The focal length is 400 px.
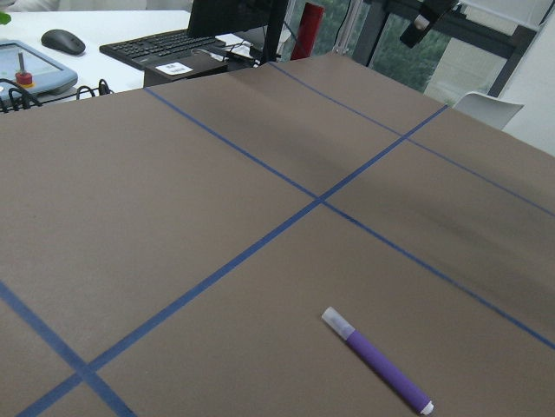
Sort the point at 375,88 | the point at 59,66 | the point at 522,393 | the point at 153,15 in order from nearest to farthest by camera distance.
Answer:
the point at 522,393 < the point at 59,66 < the point at 375,88 < the point at 153,15

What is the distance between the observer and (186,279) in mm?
425

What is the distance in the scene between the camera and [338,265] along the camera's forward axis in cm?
51.0

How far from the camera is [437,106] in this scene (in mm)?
1166

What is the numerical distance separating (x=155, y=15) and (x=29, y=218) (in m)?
1.280

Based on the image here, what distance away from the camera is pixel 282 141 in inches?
28.88

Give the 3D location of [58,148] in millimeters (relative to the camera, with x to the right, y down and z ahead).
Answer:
(-292, -82, 536)

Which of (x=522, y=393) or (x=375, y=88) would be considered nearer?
(x=522, y=393)

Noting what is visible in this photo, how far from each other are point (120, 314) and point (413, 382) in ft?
0.963

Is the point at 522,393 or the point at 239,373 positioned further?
the point at 522,393

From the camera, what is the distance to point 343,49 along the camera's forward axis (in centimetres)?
131.9

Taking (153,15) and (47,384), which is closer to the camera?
(47,384)

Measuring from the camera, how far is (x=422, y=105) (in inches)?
44.82

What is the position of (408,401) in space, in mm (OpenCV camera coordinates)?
(125, 183, 384)

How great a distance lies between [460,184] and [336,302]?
1.557ft

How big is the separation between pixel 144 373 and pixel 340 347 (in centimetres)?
19.1

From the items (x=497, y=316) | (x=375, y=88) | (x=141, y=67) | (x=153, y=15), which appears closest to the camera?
(x=497, y=316)

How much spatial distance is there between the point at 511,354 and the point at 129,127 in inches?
23.91

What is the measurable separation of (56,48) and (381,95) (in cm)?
84.8

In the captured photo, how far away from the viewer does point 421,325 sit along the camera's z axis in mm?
470

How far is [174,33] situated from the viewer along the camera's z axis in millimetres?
1310

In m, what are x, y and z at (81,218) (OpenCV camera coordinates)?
(-0.220, 0.009, 0.451)

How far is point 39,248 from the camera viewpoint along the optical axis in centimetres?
40.4
